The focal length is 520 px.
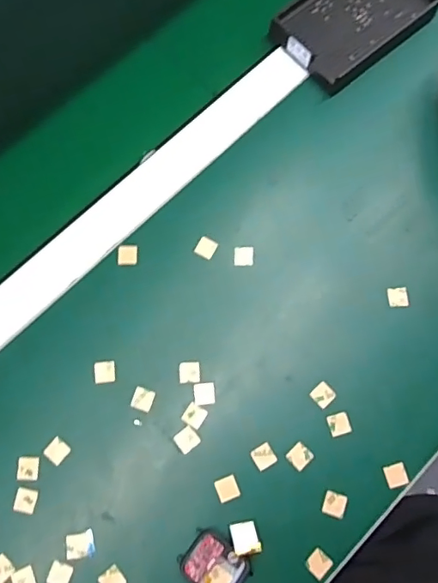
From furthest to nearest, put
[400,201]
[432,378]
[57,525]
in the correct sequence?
[400,201] > [432,378] > [57,525]

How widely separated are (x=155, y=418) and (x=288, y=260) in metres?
0.170

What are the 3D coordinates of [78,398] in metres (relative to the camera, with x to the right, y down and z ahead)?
(-0.111, 0.085, 0.402)

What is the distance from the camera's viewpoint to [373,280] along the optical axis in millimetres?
439

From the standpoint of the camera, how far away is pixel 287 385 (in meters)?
0.413

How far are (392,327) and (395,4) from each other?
30.9 centimetres

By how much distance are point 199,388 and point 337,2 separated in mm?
386

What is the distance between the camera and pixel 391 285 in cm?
43.9

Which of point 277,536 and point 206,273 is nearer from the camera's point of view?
point 277,536

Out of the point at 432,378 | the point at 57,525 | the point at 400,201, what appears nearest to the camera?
the point at 57,525

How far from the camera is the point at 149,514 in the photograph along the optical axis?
38.1 centimetres

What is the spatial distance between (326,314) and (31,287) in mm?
290

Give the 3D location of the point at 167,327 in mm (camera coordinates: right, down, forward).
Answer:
(-43, 30, 419)

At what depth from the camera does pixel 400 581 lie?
0.427 m

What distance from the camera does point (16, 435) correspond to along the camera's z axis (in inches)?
15.41

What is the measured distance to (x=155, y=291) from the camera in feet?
1.402

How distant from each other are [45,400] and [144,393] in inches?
3.08

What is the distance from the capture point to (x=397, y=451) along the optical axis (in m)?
0.402

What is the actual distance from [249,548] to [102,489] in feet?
0.381

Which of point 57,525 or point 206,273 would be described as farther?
point 206,273

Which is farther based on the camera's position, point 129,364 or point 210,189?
point 210,189

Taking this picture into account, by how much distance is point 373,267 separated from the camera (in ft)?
1.448

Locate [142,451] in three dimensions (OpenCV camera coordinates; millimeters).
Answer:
(-59, 123, 393)
